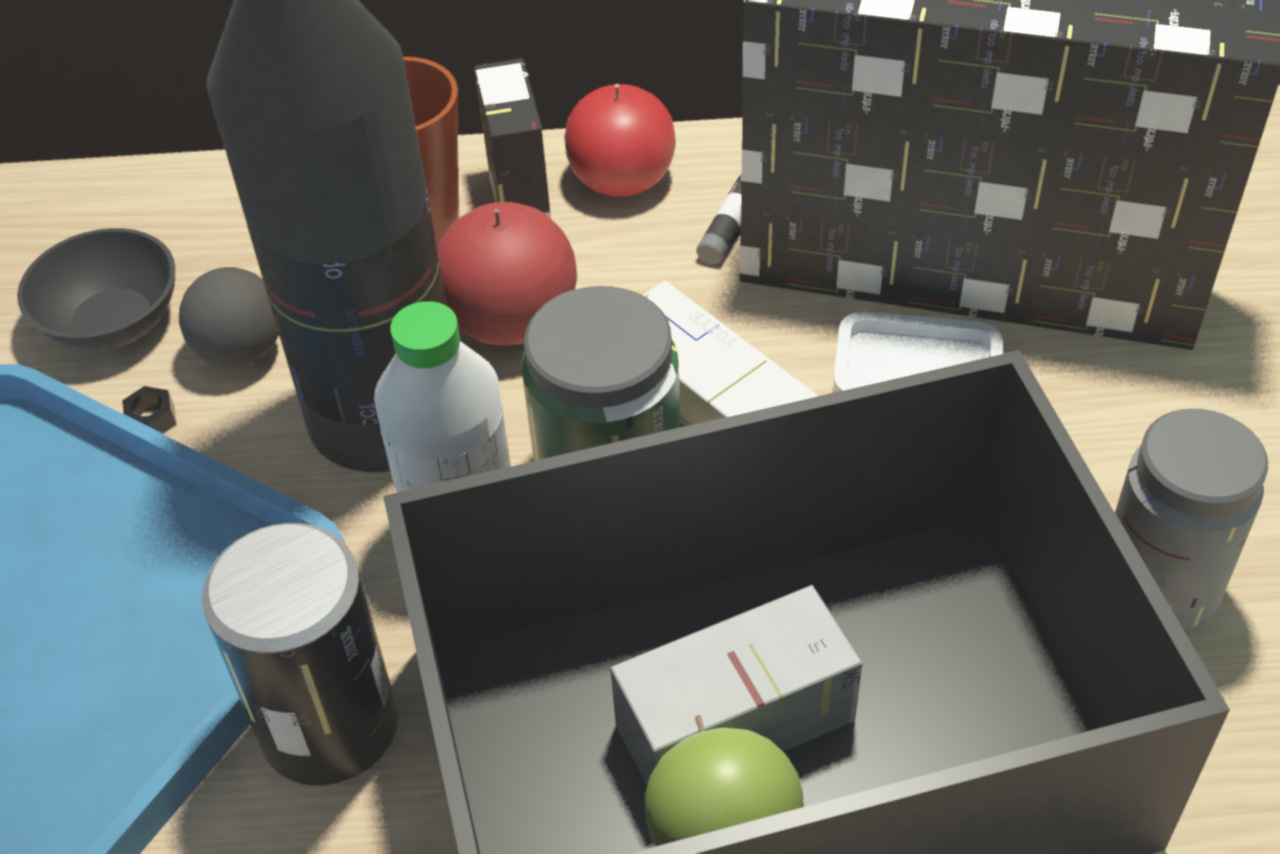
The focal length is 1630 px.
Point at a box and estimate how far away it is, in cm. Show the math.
Location: (512, 135)
Endpoints: (485, 145), (542, 137)
Apparent span = √((542 − 485)² + (145 − 137)²) = 58 px
Actual span ≈ 3.3 cm
Depth = focal length × actual span ÷ apparent span = 1630 × 3.3 ÷ 58 = 92.7 cm
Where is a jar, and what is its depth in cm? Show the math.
Location: (598, 371)
Endpoints: (523, 382), (675, 347)
Apparent span = √((675 − 523)² + (382 − 347)²) = 156 px
Actual span ≈ 7.7 cm
Depth = focal length × actual span ÷ apparent span = 1630 × 7.7 ÷ 156 = 80.5 cm
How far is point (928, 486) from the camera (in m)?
0.81
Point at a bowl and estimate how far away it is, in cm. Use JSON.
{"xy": [98, 288], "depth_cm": 97.4}
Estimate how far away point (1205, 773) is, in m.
0.75
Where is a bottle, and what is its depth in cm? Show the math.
Location: (438, 403)
Endpoints: (375, 405), (496, 377)
Apparent span = √((496 − 375)² + (405 − 377)²) = 124 px
Actual span ≈ 5.8 cm
Depth = focal length × actual span ÷ apparent span = 1630 × 5.8 ÷ 124 = 76.2 cm
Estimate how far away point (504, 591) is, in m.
0.78
